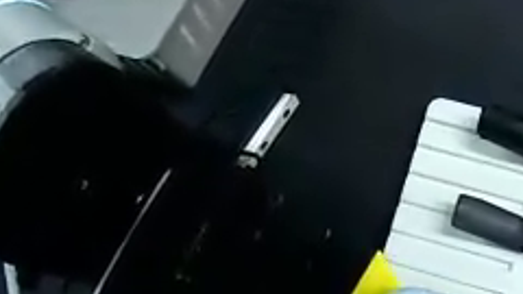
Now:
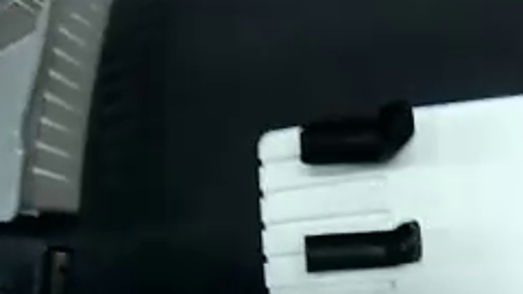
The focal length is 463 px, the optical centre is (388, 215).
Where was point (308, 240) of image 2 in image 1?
[463, 198]
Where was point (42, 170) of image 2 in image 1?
[186, 32]
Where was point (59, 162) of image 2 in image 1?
[202, 33]
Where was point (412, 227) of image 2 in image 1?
out of view
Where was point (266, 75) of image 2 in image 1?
[448, 49]
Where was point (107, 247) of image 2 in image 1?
[219, 133]
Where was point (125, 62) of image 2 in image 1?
out of view
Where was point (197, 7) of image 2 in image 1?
out of view
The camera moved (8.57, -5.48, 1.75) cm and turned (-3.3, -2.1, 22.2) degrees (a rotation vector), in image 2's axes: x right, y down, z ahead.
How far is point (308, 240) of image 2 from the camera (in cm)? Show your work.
Match in image 1: (463, 198)
Lens distortion: small
Corrected for the turn = (463, 198) rotated by (3.3, 2.1, -22.2) degrees = (463, 141)
Disparity in x = 463 − 308 = 155 px
Pixels from centre = 463 − 388 = 75 px
Depth = (focal length × move right − pixels from centre × move ahead) / disparity = (463 × 8.57 − 75 × 1.75) / 155 = (3967.91 − 131.25) / 155 = 3836.66 / 155 = 24.8 cm
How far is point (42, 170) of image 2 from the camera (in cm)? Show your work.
Match in image 1: (186, 32)
Lens distortion: too large to triangulate
Depth ≈ 28.3 cm
